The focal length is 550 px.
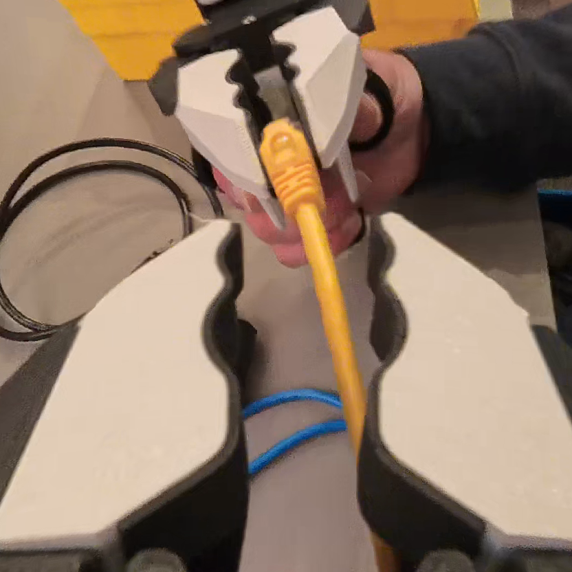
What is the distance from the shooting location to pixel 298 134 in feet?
0.455

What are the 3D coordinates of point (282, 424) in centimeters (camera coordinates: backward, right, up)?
(-30.9, -0.2, -7.6)

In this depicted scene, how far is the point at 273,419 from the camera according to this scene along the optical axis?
0.312 metres

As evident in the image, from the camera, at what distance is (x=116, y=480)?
0.070 m

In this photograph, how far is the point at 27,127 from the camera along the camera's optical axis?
1.516 feet

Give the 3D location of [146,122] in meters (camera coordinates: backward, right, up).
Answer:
(-0.440, -0.110, 0.131)

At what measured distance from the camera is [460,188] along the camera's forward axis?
358mm

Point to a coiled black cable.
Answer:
[73, 237]

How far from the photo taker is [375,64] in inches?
10.35

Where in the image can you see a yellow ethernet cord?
(335, 323)

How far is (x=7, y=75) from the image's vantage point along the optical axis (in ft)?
1.636

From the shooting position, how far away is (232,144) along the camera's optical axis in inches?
6.12

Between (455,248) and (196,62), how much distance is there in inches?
7.79

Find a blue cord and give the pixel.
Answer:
(288,397)
